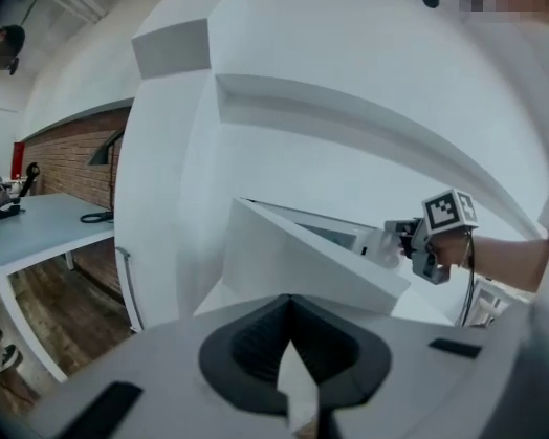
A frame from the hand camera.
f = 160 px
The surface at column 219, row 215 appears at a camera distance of 29 inches.
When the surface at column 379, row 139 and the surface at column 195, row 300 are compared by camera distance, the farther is the surface at column 195, row 300.
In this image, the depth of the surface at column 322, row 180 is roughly 27 inches.
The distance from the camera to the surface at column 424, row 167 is 25 inches.
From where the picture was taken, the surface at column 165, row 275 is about 22 inches away.
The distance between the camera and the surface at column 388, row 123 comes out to 22 inches.
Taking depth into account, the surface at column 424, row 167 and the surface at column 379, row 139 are 13 inches apart.
